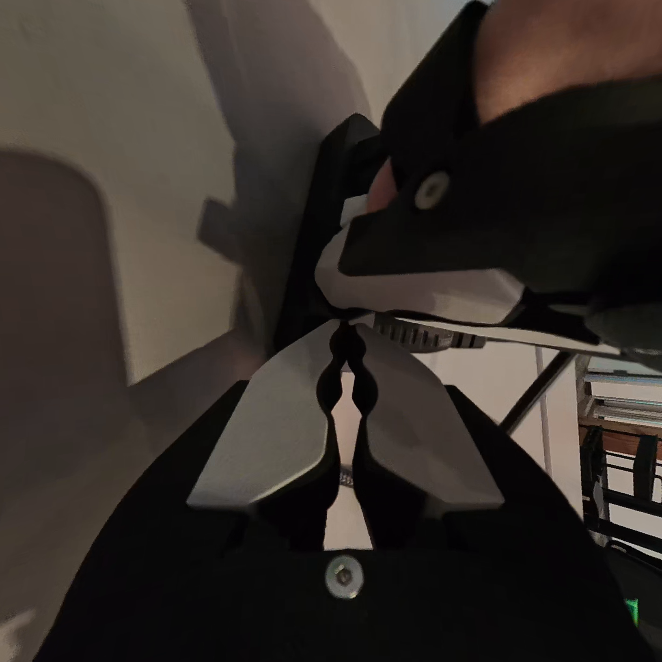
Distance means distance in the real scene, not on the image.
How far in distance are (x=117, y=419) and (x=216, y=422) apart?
0.053m

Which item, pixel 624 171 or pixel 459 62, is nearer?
pixel 624 171

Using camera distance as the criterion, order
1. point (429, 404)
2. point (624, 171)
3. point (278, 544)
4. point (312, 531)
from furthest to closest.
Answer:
point (312, 531)
point (429, 404)
point (278, 544)
point (624, 171)

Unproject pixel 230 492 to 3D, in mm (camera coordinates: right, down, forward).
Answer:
(-20, 33, 66)

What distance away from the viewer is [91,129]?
0.113m

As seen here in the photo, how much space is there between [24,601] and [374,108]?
260mm

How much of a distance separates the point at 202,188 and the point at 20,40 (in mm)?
56

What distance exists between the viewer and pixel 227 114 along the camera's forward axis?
0.142 meters

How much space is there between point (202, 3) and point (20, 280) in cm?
12.3

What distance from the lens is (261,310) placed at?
0.149 m

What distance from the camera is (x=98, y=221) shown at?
113 mm

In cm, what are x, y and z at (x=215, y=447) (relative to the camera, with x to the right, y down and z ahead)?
(-2.7, 2.8, 7.7)

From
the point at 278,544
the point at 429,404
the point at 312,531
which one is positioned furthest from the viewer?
the point at 312,531

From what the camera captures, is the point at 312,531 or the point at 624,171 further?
the point at 312,531

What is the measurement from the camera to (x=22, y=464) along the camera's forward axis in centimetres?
9.9

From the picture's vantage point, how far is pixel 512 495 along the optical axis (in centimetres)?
6.2

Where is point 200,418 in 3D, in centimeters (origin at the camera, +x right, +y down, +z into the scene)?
(-3.3, 2.3, 8.5)

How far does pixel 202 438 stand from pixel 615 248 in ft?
0.276

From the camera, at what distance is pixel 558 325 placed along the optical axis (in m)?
0.082

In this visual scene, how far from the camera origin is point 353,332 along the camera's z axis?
4.83 inches

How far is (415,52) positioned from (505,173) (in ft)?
0.822

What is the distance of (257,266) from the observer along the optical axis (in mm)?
149
